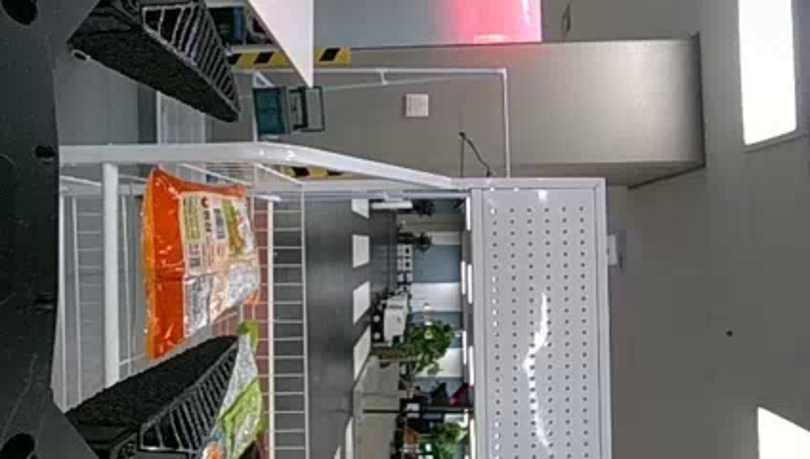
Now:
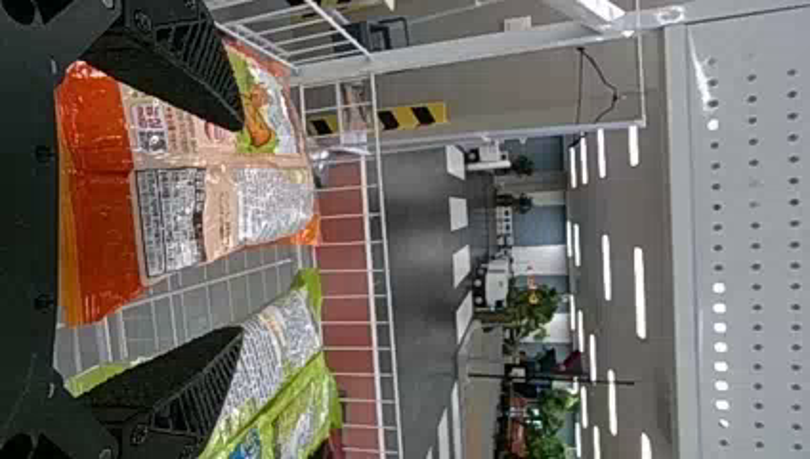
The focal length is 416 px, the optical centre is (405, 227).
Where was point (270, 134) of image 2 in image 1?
[242, 242]
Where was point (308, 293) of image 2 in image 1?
[250, 338]
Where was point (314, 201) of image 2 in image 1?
[258, 276]
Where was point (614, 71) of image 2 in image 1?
[491, 148]
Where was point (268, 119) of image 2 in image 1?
[241, 233]
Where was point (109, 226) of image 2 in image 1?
[171, 307]
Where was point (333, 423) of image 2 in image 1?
[260, 429]
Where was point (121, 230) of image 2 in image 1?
[177, 309]
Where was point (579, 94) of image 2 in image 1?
[464, 164]
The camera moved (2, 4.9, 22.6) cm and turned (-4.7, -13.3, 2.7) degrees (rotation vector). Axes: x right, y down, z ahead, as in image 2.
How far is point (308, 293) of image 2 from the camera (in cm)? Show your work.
Same point in image 1: (250, 338)
Lens distortion: small
With the camera's turn undone = (250, 338) rotated by (4.7, 13.3, -2.7) degrees = (359, 302)
Disparity in x = 359 - 308 = 51 px
Pixels from centre = 359 - 405 = -46 px
Depth = (focal length * move right - pixels from centre * move ahead) / disparity = (416 * 2 - (-46) * 22.6) / 51 = (832 - (-1039.6)) / 51 = 1871.6 / 51 = 36.7 cm
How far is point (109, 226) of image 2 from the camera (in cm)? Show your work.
Same point in image 1: (171, 307)
Lens distortion: small
With the camera's turn undone = (171, 307) rotated by (4.7, 13.3, -2.7) degrees = (290, 274)
Disparity in x = 290 - 109 = 181 px
Pixels from centre = 290 - 405 = -115 px
Depth = (focal length * move right - pixels from centre * move ahead) / disparity = (416 * 2 - (-115) * 22.6) / 181 = (832 - (-2599)) / 181 = 3431 / 181 = 19.0 cm
